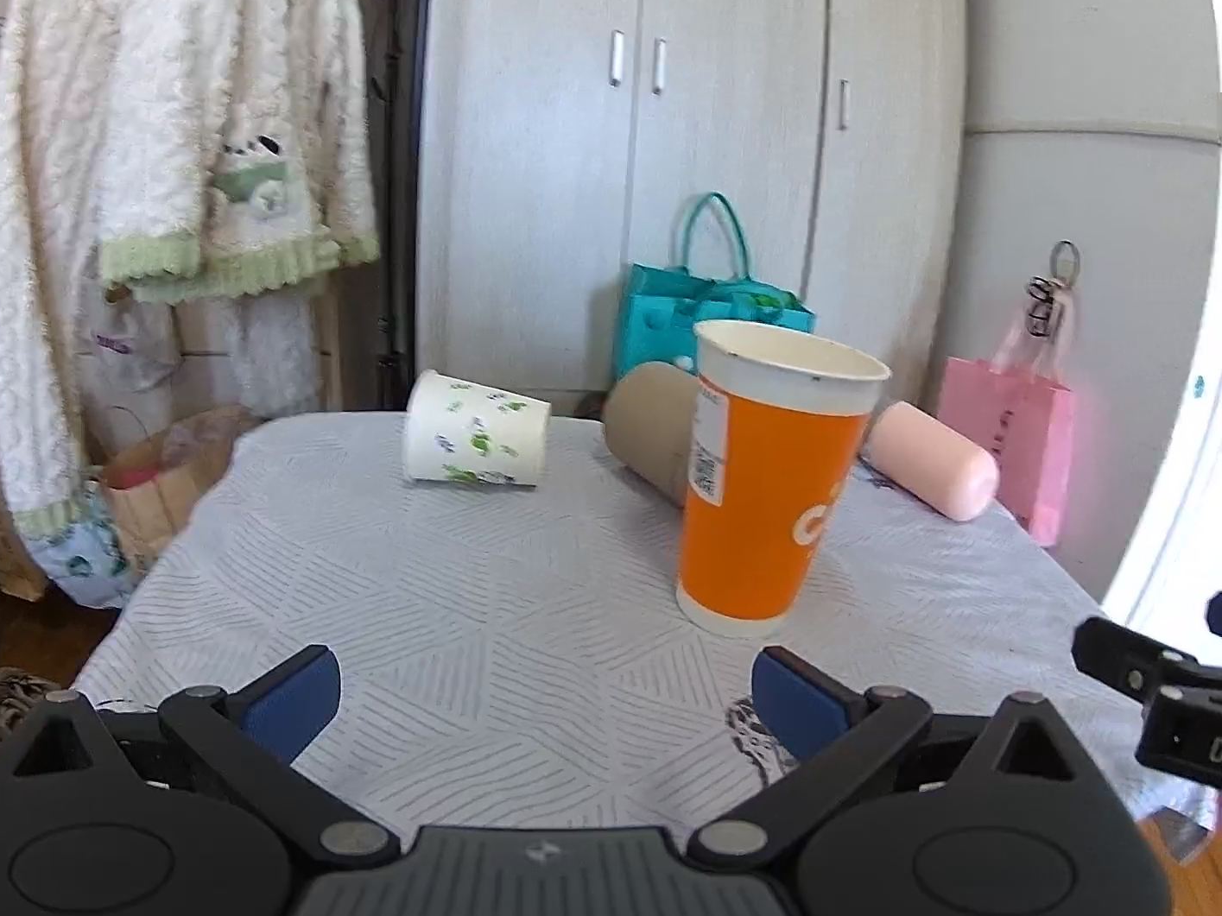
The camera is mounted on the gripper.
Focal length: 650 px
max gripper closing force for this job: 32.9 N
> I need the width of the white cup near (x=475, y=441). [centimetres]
I'd say 6 centimeters.
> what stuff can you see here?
there are a few cups, a pink cylindrical item, a teal bag, a pink bag, some hanging fabric, pale cabinets and a black gripper.
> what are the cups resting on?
they're on a table covered with a pale grey cloth with a line pattern.
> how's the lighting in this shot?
bright, washed out at the right edge
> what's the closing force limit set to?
the closing force limit is 32.9 N.
